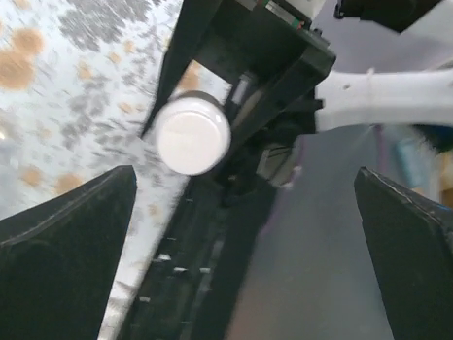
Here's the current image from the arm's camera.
camera range to the white round cap ... 0.226 meters.
the white round cap width (real) ... 0.050 meters.
